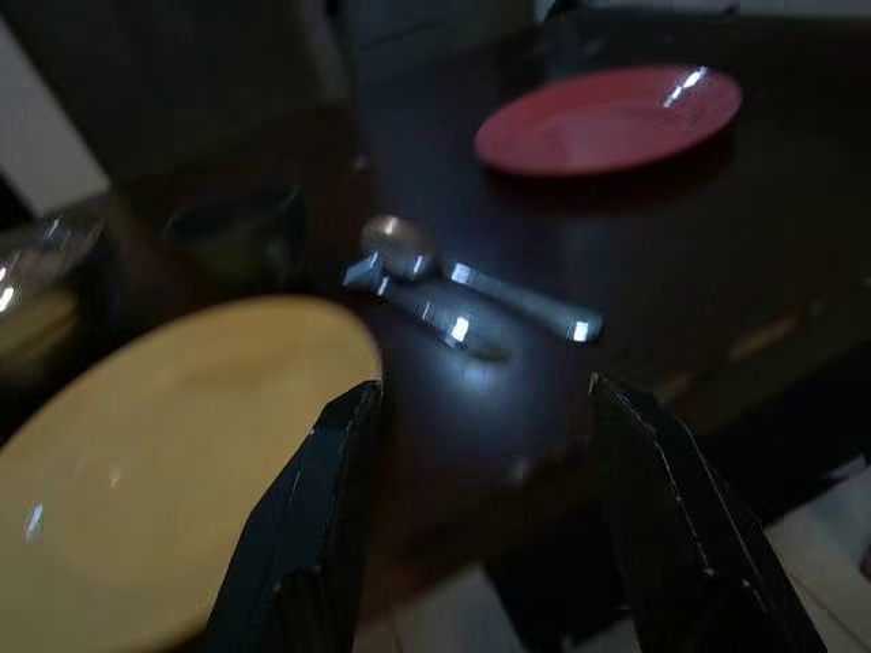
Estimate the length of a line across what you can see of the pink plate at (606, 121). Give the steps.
Real size ~ 20.8 cm
Opposite edges: (476, 145), (741, 98)
Size in the image = sqrt((741 - 476)**2 + (145 - 98)**2) = 269 px
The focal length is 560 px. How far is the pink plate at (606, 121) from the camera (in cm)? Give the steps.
Distance from the camera = focal length * real size / size in the image = 560 * 20.8 / 269 = 43.3 cm
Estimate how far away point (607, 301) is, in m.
0.29
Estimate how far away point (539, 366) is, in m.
0.27
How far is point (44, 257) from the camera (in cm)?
40.2
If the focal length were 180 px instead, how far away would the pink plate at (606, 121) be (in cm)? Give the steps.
Distance from the camera = focal length * real size / size in the image = 180 * 20.8 / 269 = 13.9 cm
